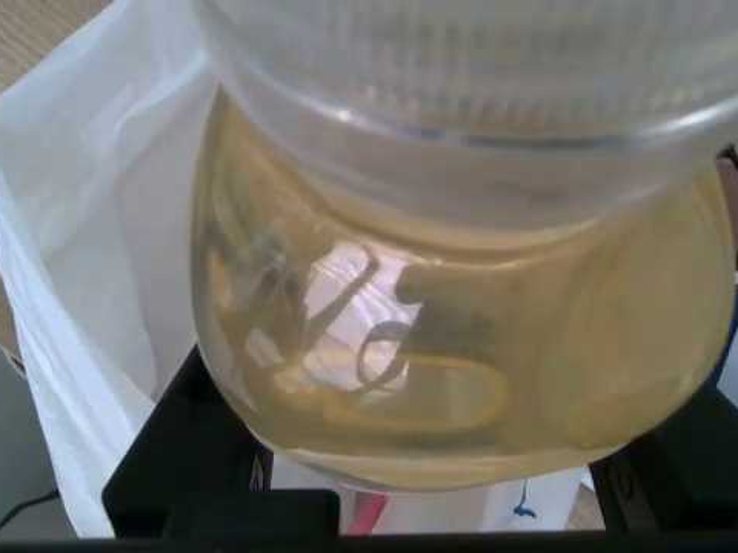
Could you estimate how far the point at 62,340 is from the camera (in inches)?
4.87

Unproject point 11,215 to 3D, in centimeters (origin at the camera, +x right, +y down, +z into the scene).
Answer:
(-9.0, -1.5, 12.5)

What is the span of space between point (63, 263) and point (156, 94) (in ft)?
0.208

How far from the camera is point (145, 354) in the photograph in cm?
18.4

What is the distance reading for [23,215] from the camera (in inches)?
5.16

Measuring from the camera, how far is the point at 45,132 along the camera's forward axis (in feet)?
0.464

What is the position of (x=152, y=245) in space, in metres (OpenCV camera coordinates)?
(-0.077, -0.011, 0.180)

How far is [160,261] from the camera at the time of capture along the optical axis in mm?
183

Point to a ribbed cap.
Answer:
[497, 62]

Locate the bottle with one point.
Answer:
(465, 338)

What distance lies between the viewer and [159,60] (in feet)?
0.540

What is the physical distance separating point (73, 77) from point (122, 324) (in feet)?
0.260

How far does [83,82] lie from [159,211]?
4.8 cm

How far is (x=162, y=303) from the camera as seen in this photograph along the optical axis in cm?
18.6

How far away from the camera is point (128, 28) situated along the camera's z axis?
154 mm
